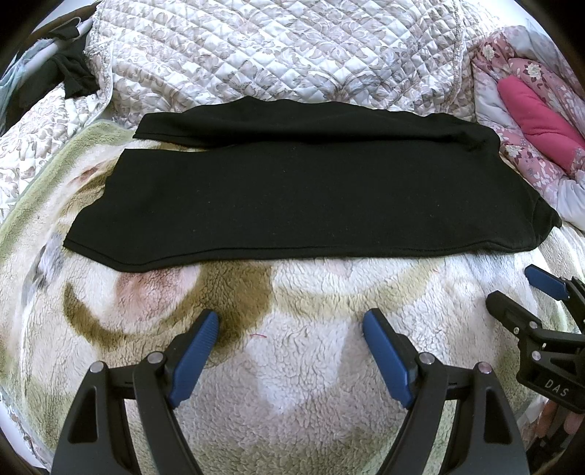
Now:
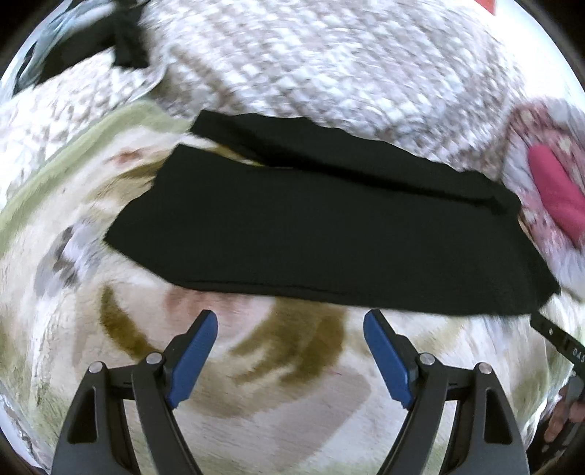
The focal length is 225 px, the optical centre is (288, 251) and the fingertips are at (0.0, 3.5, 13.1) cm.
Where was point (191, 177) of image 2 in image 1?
[136, 175]
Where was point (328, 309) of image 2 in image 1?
[250, 267]
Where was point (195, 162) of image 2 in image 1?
[141, 162]
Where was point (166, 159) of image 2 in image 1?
[115, 165]
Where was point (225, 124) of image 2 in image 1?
[165, 121]
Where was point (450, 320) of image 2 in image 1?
[418, 263]
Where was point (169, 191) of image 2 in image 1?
[120, 192]
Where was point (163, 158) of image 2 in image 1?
[113, 165]
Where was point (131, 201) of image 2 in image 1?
[84, 208]
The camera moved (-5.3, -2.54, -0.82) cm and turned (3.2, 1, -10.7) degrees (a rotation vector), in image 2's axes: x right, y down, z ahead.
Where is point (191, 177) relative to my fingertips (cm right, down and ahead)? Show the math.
Match in image 1: (136, 175)
Lens distortion: too large to triangulate
Depth ≈ 19.8 cm
Right of the camera ≈ -9.6 cm
Down from the camera ≈ -7.3 cm
Offset = (right, down, depth) - fingertips = (-9.6, -7.3, 19.8) - (0.0, 3.5, 13.1) = (-9.6, -10.8, 6.7) cm
Would closing now pinch that exact spot? no
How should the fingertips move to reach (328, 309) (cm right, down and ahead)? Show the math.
Match in image 1: (250, 267)
Lens distortion: small
Without the rotation = (250, 267) rotated by (-3.2, -1, 10.7) degrees = (242, 272)
Disparity in x = 242 - 328 = -86 px
Pixels from centre = 242 - 288 = -46 px
Depth = (focal length * move right - pixels from centre * move ahead) / disparity = (225 * (-5.3) - (-46) * (-0.82)) / (-86) = (-1192.5 - 37.72) / (-86) = -1230.22 / (-86) = 14.3 cm
Right of the camera = (x - centre x) * depth / focal length = (328 - 288) * 14.3 / 225 = 2.5 cm
Down from the camera = (y - centre y) * depth / focal length = (309 - 251) * 14.3 / 225 = 3.7 cm
Offset = (right, down, depth) - fingertips = (2.5, 3.7, 14.3) - (0.0, 3.5, 13.1) = (2.5, 0.2, 1.2) cm
Would closing now pinch that exact spot? maybe
